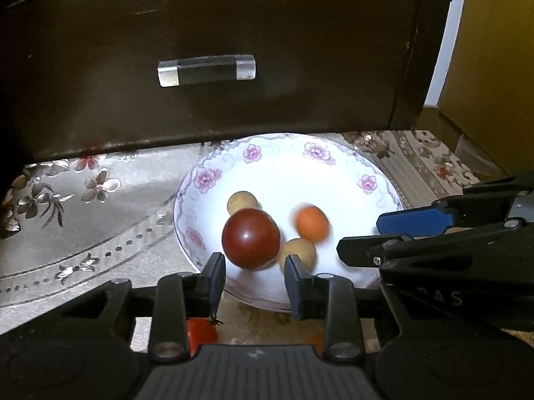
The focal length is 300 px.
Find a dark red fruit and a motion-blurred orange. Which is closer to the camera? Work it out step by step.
Dark red fruit: at (250, 239), depth ≈ 18.9 cm
Motion-blurred orange: at (312, 223), depth ≈ 22.0 cm
Comparison: 18.9 < 22.0
Closer: dark red fruit
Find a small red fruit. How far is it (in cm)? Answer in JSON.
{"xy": [201, 332], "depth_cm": 16.2}
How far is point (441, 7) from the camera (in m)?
0.238
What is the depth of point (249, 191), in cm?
26.5
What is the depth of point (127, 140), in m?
0.300
